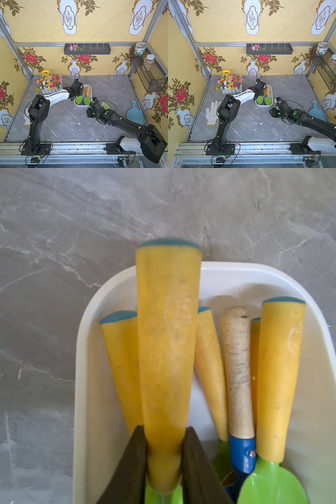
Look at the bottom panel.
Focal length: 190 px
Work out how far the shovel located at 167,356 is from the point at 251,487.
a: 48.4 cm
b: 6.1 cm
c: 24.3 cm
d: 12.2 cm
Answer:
d
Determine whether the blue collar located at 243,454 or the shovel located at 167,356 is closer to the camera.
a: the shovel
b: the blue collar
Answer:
a
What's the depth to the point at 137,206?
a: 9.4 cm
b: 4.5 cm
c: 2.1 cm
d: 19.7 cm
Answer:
d
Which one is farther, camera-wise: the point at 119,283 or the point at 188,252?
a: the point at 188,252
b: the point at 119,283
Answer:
b
